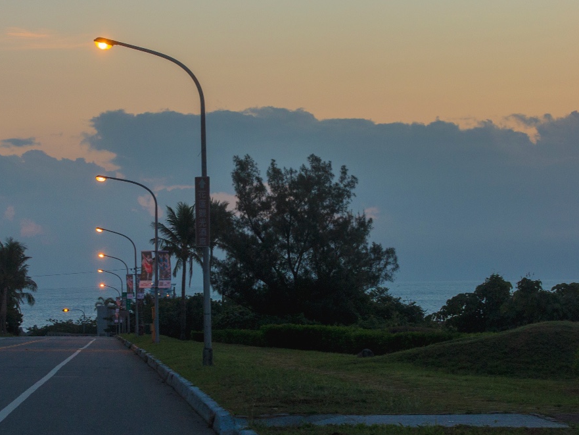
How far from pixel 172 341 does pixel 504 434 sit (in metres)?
42.0

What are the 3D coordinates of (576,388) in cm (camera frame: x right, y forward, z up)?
(615, 2250, -369)

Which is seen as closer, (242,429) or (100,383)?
(242,429)

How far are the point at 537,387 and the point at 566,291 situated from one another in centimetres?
2936

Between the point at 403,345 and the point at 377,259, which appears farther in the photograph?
the point at 377,259

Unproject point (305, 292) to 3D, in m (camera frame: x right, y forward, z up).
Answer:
(1.12, 72.53, -5.31)

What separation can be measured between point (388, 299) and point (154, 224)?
103 feet

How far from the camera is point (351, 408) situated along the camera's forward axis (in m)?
13.4

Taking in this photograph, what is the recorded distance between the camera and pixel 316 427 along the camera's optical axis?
11331 millimetres

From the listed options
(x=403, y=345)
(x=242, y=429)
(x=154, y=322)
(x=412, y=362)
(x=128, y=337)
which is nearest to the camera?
(x=242, y=429)

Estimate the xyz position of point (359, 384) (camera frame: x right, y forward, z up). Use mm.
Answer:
(1270, 18776, -3046)

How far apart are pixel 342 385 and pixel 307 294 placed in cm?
5495

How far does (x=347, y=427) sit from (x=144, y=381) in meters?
12.8

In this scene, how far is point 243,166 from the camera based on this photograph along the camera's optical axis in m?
75.5

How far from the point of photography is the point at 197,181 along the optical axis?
84.0 ft

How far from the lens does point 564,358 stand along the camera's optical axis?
92.9 feet

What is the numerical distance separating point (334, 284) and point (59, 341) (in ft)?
63.3

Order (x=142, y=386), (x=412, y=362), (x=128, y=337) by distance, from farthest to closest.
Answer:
1. (x=128, y=337)
2. (x=412, y=362)
3. (x=142, y=386)

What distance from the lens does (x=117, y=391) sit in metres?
19.4

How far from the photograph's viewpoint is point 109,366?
29787mm

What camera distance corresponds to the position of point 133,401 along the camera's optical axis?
1716 centimetres

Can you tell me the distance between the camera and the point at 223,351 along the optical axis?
119 feet

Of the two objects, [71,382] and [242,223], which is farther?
[242,223]
